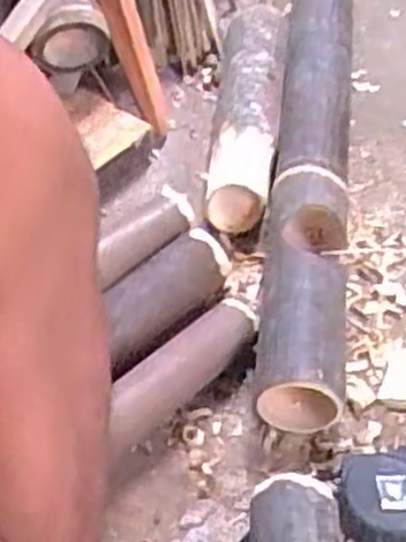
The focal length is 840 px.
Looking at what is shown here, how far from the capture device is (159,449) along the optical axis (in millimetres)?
738

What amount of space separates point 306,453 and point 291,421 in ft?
0.101

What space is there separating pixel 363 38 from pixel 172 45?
244mm

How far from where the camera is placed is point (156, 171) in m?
0.962

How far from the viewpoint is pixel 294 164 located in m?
0.862

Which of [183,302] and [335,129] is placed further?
[335,129]

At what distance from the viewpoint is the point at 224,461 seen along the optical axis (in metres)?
0.712

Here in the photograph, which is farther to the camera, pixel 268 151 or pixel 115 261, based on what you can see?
pixel 268 151

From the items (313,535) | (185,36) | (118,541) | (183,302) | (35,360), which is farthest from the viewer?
(185,36)

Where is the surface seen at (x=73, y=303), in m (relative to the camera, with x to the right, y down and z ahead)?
(-0.060, 0.015, 0.387)

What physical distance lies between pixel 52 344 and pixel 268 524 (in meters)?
0.280

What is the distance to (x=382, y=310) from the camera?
2.680ft

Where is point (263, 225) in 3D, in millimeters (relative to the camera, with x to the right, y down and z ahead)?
(61, -45, 869)

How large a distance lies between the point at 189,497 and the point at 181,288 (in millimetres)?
200

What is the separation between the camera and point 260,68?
0.967 metres

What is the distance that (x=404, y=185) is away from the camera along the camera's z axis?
0.948 meters

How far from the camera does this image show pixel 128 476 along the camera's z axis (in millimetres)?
727

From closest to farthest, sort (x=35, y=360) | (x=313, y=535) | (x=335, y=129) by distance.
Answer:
(x=35, y=360), (x=313, y=535), (x=335, y=129)

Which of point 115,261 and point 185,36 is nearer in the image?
point 115,261

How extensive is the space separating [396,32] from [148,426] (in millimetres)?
693

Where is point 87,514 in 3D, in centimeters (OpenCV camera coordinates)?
(-6.5, 13.6, 45.7)

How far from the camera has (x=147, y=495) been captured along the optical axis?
71.0cm

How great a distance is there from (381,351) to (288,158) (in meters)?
0.223
